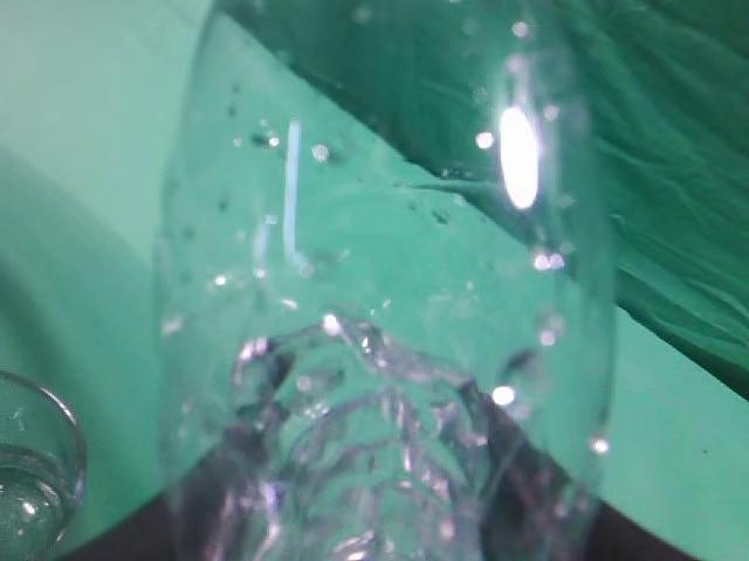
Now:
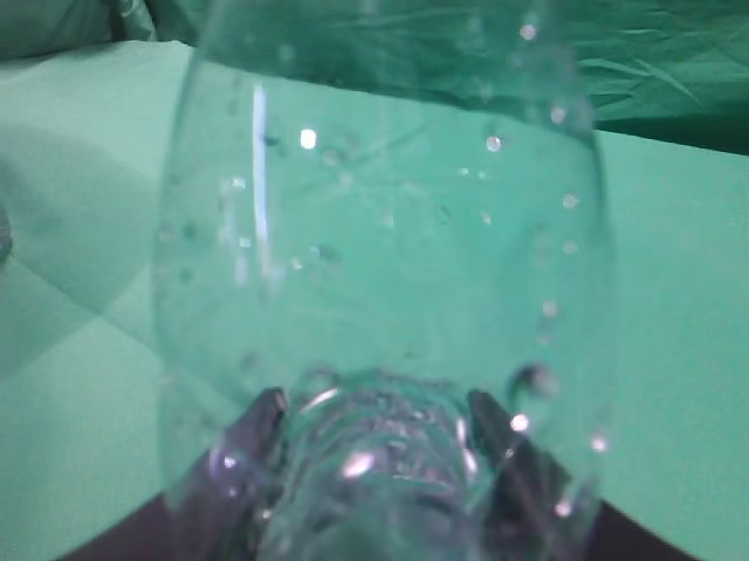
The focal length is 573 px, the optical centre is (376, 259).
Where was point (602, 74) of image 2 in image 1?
[719, 332]
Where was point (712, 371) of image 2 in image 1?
out of view
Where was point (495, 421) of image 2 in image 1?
on the gripper
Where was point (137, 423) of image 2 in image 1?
out of view
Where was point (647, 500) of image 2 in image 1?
out of view
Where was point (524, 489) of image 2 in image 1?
on the gripper
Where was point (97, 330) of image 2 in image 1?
out of view
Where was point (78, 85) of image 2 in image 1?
[68, 92]
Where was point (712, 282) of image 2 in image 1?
out of view
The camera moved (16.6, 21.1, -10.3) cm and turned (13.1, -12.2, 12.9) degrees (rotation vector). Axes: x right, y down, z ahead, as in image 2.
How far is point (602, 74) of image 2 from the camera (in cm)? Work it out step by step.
Same point in image 1: (719, 332)
Lens distortion: small
With the camera's turn undone = (719, 332) rotated by (-13.1, 12.2, -12.9) degrees = (961, 382)
Disparity in x = 961 - 602 = 359 px
Pixels from centre = 961 - 376 = 585 px
Depth = (focal length * move right - pixels from centre * move ahead) / disparity = (573 * 16.6 - 585 * (-10.3)) / 359 = (9511.8 - (-6025.5)) / 359 = 15537.3 / 359 = 43.3 cm
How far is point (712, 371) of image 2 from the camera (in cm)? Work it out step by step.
Same point in image 1: out of view, so can't triangulate
Estimated depth ≈ 21.6 cm
